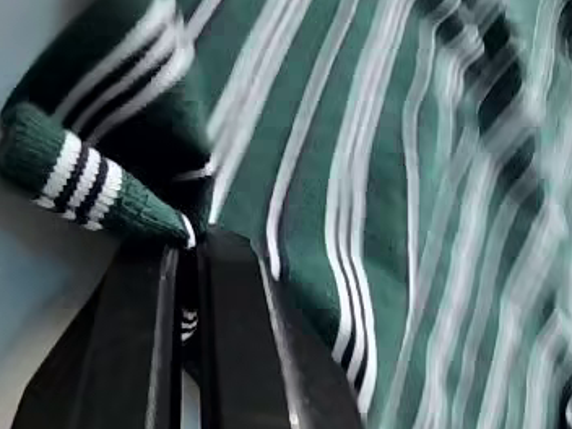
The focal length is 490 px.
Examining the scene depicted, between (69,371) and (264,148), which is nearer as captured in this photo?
(69,371)

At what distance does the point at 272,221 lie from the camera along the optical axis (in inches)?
4.66

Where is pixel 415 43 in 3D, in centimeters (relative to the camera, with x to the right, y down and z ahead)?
(4.3, -5.8, 17.8)

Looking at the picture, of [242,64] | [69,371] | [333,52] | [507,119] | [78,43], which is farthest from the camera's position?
[507,119]

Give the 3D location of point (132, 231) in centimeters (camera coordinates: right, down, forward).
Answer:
(-2.5, 0.3, 7.8)

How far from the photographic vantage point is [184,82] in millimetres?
88

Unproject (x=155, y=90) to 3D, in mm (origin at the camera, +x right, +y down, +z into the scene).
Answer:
(-23, -22, 84)

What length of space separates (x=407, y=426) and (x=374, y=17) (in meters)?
0.124

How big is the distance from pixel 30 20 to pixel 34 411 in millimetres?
68

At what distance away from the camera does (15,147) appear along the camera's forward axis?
0.072m

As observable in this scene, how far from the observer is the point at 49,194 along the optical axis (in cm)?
7.4

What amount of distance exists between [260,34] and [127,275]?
3.13 inches

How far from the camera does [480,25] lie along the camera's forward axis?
8.19 inches

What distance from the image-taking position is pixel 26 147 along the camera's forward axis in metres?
0.071

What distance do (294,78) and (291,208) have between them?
1.43 inches

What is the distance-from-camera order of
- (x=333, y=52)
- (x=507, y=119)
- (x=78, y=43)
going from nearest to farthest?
(x=78, y=43) → (x=333, y=52) → (x=507, y=119)

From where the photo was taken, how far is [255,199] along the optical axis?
0.117 m

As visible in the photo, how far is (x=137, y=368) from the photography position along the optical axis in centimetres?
6.0

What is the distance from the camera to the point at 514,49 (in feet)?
0.719

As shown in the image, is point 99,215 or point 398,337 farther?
point 398,337

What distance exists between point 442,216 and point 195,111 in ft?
0.392

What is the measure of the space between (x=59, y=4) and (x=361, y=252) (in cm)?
9.7

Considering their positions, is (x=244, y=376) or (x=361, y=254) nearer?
(x=244, y=376)
